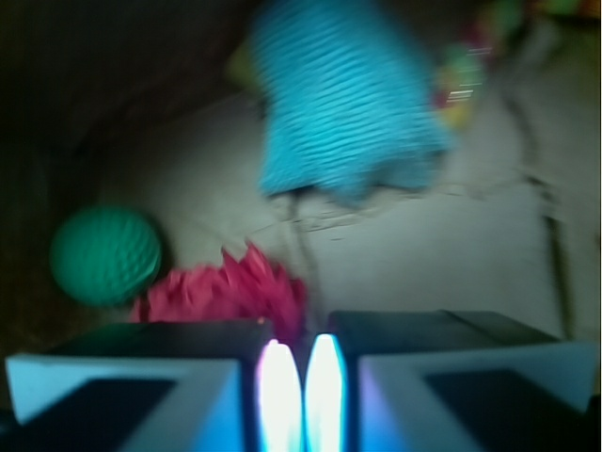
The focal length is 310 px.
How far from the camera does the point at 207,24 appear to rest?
0.111 metres

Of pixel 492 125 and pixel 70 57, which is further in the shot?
pixel 492 125

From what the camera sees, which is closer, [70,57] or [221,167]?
[70,57]

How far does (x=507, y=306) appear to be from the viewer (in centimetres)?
12.1

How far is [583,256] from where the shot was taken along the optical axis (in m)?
0.116

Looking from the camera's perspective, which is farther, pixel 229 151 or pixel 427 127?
pixel 229 151

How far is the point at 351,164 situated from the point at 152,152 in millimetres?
96

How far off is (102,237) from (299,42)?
0.323ft

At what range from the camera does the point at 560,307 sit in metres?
0.117

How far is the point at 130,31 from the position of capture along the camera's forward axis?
10.2cm

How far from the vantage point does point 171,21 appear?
0.105 m

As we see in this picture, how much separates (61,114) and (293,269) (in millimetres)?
113

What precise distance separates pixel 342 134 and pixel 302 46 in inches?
1.09

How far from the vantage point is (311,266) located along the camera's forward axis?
0.136m

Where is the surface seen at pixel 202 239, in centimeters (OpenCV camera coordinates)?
(-3.8, 0.4, 14.1)

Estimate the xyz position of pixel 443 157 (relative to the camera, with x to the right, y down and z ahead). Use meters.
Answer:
(0.067, -0.031, 0.130)

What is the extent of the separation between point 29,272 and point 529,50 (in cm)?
22.6

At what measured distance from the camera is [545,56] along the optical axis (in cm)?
11.5

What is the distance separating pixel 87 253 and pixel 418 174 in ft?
0.427

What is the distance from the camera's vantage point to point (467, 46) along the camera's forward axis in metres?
0.119

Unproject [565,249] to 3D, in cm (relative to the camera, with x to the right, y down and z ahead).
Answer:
(11.5, 0.8, 11.8)
